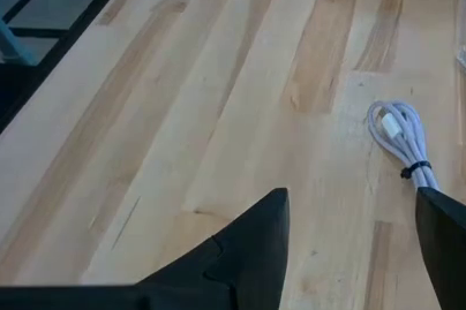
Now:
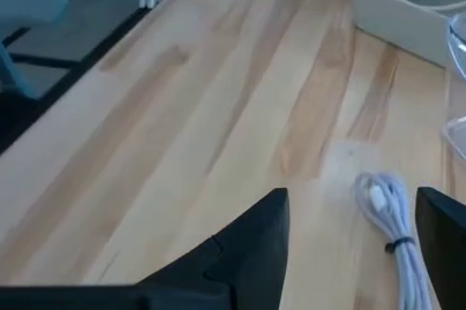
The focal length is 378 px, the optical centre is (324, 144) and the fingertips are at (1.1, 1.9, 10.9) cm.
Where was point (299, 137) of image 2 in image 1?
[307, 74]
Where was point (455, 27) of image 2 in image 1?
out of view
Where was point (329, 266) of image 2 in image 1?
[346, 196]
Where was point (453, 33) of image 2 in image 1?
out of view
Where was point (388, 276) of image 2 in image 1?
[406, 199]
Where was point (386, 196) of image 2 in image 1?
[400, 123]
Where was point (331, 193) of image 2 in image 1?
[343, 125]
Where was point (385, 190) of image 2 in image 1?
[399, 117]
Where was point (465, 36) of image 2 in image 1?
out of view
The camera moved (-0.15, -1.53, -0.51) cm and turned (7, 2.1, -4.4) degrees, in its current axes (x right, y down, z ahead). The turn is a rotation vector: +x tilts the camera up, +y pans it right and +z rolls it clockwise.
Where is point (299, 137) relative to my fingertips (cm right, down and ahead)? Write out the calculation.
Same point in image 1: (307, 74)
Lens distortion: small
Corrected for the turn = (307, 74) rotated by (-7, -2.1, 4.4) degrees = (297, 119)
Parallax in y = 119 - 137 = -18 px
Pixels from centre = 119 - 144 = -25 px
Depth = (focal length · move down - pixels from centre · move ahead) / parallax = (378 · (-1.53) - (-25) · (-0.51)) / (-18) = (-578.34 - 12.75) / (-18) = -591.09 / (-18) = 32.8 cm
Right of the camera = (x - centre x) · depth / focal length = (299 - 324) · 32.8 / 378 = -2.2 cm
Down from the camera = (y - centre y) · depth / focal length = (137 - 144) · 32.8 / 378 = -0.6 cm
From the fingertips = (right, down, depth) - fingertips = (-2.2, -0.6, 32.8) - (1.1, 1.9, 10.9) = (-3.3, -2.5, 21.9) cm
Between the fingers? no
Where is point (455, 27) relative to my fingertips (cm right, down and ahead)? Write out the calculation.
Same point in image 1: out of view, so can't triangulate
Estimated depth ≈ 27.0 cm
Right of the camera = (x - centre x) · depth / focal length = (455 - 324) · 27.0 / 378 = 9.4 cm
Down from the camera = (y - centre y) · depth / focal length = (27 - 144) · 27.0 / 378 = -8.4 cm
From the fingertips = (right, down, depth) - fingertips = (9.4, -8.4, 27.0) - (1.1, 1.9, 10.9) = (8.3, -10.3, 16.1) cm
Between the fingers? no
